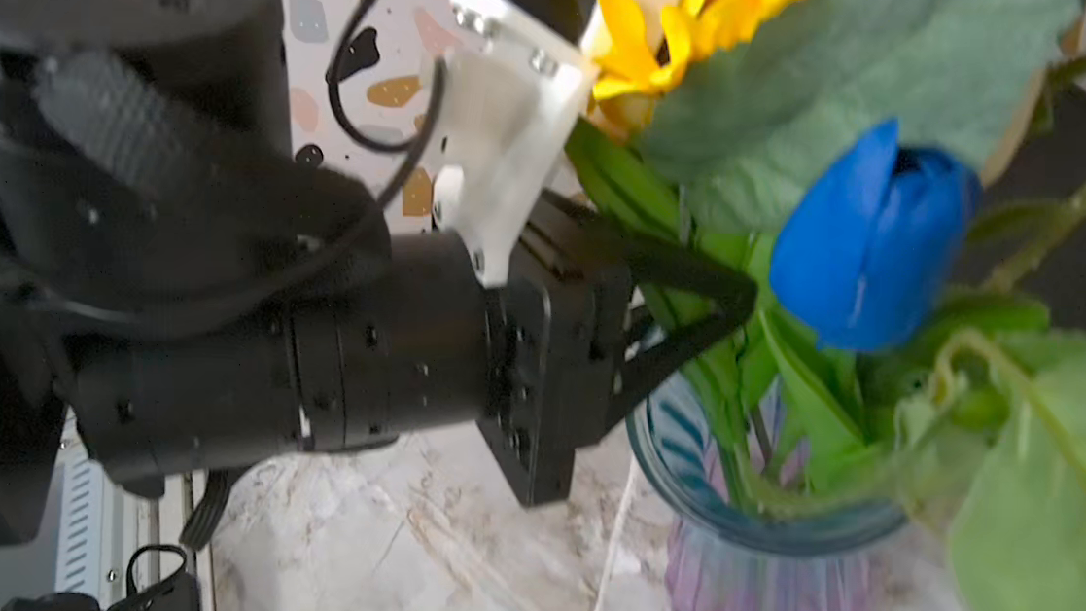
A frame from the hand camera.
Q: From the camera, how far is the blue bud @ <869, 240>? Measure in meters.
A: The camera is separated from the blue bud @ <869, 240> by 0.129 m.
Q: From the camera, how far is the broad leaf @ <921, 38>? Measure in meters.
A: The camera is separated from the broad leaf @ <921, 38> by 0.138 m.
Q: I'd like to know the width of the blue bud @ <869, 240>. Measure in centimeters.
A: To grasp the blue bud @ <869, 240>, the gripper must open about 3.2 cm.
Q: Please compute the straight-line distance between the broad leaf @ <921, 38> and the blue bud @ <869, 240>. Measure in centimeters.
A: The distance from the broad leaf @ <921, 38> to the blue bud @ <869, 240> is 4.5 cm.
